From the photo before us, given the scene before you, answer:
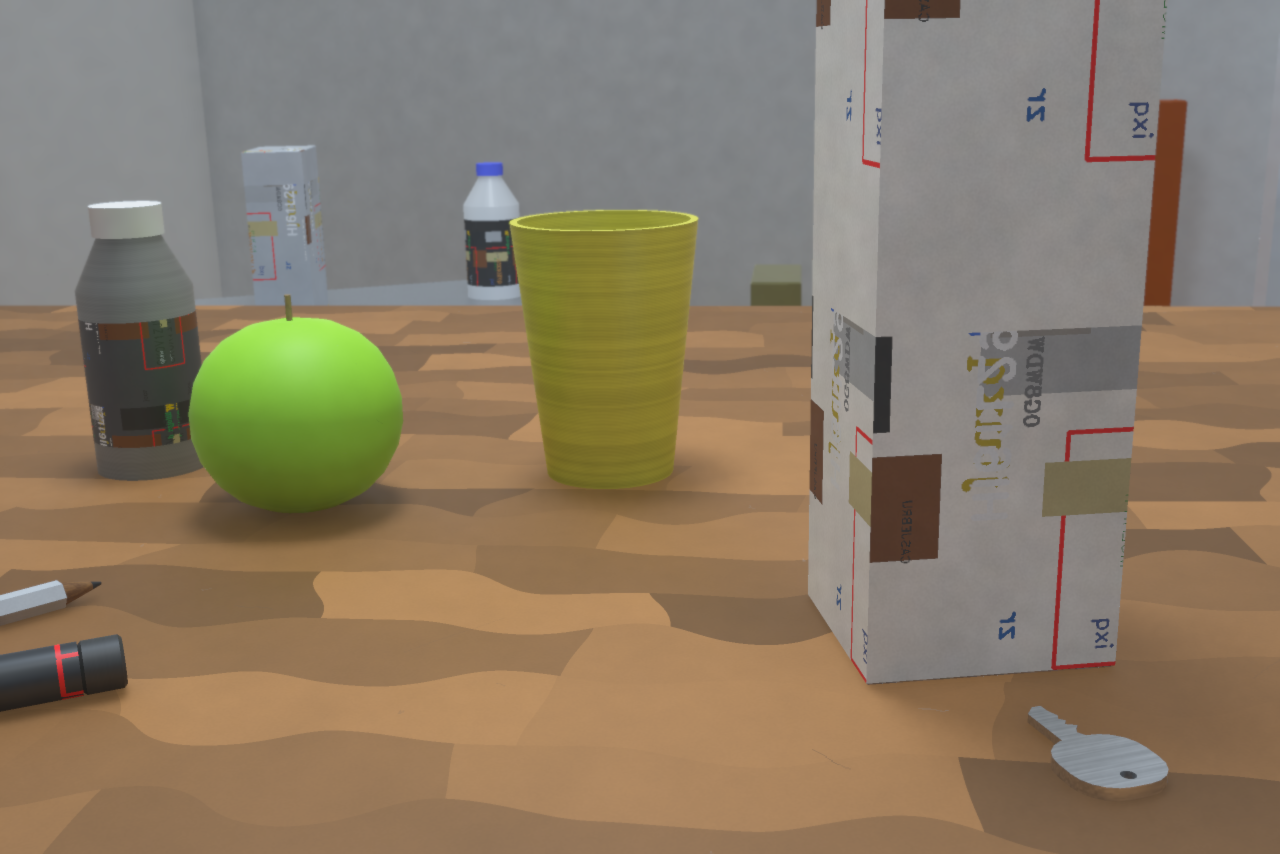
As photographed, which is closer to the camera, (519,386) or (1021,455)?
(1021,455)

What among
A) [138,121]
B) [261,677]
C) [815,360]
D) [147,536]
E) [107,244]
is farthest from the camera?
[138,121]

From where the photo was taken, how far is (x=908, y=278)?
0.36m

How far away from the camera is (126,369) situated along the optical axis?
0.58 meters

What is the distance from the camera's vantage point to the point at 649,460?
570 mm

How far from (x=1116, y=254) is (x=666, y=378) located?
23.4 centimetres

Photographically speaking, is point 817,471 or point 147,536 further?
point 147,536

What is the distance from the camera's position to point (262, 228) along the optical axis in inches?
53.38

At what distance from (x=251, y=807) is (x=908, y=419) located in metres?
0.20

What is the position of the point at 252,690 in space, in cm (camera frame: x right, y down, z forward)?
(-11.2, 7.6, 39.0)

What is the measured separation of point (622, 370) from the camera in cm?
55.0

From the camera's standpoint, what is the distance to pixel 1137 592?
448 mm

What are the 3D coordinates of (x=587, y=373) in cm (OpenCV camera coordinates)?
(-2.1, -2.2, 55.0)

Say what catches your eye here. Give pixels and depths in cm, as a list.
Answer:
- cup [606, 338]: 54.4 cm
- key [1100, 761]: 33.4 cm

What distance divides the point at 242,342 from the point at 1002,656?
0.30m

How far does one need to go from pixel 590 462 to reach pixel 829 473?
0.17 m

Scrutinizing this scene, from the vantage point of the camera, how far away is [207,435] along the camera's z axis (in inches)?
20.25

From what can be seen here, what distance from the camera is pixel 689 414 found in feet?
2.25
